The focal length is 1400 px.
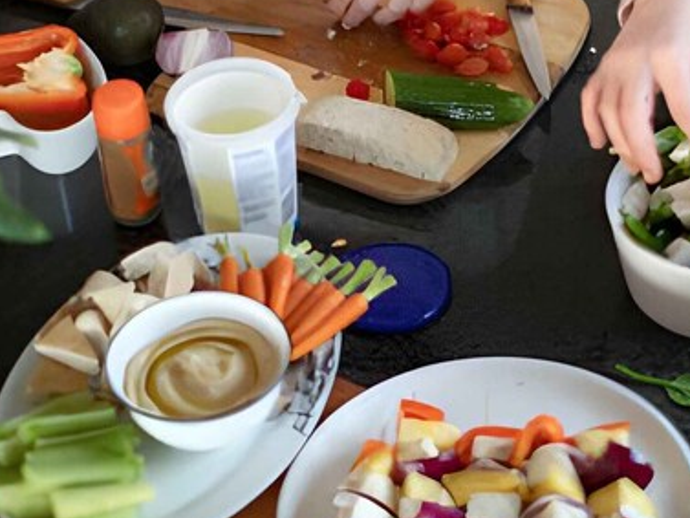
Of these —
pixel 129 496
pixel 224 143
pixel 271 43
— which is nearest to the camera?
pixel 129 496

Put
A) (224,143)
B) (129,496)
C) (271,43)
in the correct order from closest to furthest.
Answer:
1. (129,496)
2. (224,143)
3. (271,43)

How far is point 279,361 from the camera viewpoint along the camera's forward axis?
1.08m

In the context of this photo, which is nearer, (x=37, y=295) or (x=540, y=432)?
(x=540, y=432)

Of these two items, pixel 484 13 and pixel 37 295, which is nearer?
pixel 37 295

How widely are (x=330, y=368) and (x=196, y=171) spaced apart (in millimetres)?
234

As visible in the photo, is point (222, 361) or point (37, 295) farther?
point (37, 295)

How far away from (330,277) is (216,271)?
0.10m

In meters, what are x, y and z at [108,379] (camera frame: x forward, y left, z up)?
(1.06, 0.18, -0.09)

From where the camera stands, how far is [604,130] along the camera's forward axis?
1.19m

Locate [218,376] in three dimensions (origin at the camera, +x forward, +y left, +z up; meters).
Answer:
(1.08, 0.10, -0.09)

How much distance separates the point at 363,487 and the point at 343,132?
1.47 feet

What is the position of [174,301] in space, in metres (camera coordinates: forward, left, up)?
(1.10, 0.13, -0.03)

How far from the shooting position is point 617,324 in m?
1.20

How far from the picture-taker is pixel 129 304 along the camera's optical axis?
44.8 inches

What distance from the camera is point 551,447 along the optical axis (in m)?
1.01

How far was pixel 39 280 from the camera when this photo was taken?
1.29m

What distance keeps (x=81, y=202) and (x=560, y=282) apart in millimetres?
468

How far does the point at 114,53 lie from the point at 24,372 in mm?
428

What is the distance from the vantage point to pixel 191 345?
1.10 meters

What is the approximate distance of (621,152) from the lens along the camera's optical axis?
1.17 m

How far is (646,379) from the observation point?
114 centimetres

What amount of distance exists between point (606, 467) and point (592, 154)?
1.49ft
